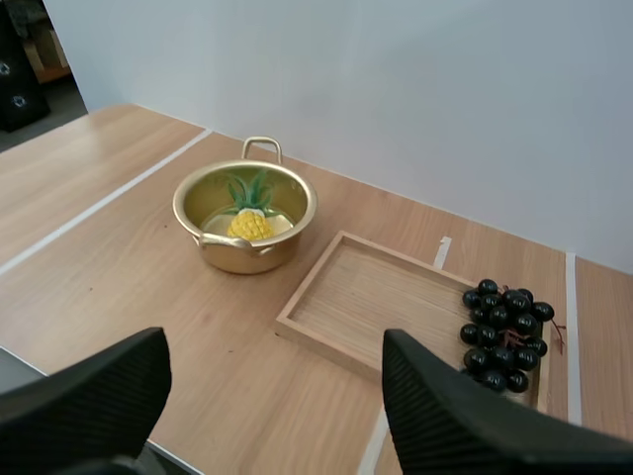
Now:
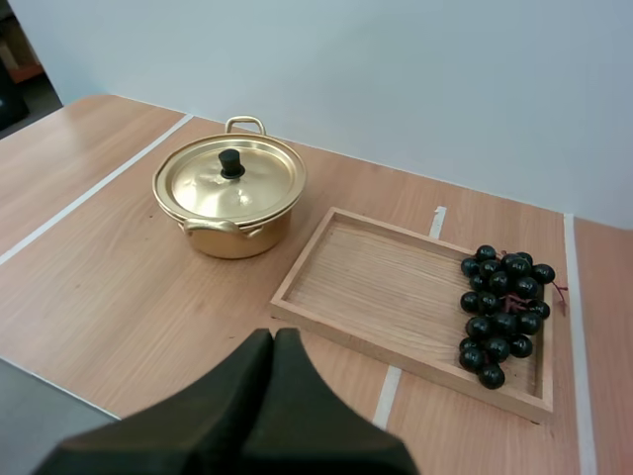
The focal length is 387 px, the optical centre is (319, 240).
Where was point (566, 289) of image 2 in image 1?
[564, 328]
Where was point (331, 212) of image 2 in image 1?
[340, 235]
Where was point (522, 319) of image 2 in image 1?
[520, 354]
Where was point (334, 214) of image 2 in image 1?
[343, 237]
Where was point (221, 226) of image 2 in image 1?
[234, 242]
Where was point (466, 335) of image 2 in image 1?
[464, 366]
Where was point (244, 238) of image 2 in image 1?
[255, 256]
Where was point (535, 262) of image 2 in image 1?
[535, 299]
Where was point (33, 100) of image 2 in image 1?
[55, 100]
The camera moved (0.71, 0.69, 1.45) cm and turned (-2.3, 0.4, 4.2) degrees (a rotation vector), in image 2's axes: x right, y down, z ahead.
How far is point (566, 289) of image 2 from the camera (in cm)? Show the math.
Same point in image 1: (564, 328)
Lens distortion: small
Without the rotation = (564, 328) rotated by (2.3, -0.4, -4.2) degrees = (564, 294)
Disparity in y = 294 - 289 = 5 px, too small to triangulate
Depth ≈ 41.5 cm
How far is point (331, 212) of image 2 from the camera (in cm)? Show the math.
Same point in image 1: (340, 235)
Lens distortion: small
Without the rotation = (340, 235) rotated by (2.3, -0.4, -4.2) degrees = (336, 218)
Disparity in y = 218 - 212 = 6 px, too small to triangulate
Depth ≈ 47.1 cm
